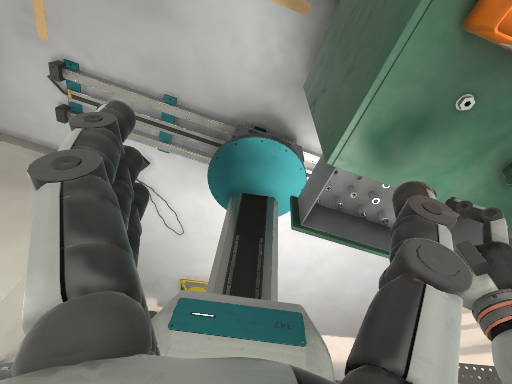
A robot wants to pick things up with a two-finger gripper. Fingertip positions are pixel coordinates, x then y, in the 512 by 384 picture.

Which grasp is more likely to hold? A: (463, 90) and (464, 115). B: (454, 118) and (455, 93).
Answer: A

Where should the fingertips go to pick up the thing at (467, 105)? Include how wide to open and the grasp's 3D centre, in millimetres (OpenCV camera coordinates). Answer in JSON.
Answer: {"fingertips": [[454, 119], [476, 85]], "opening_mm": 56, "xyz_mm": [342, -146, 418]}

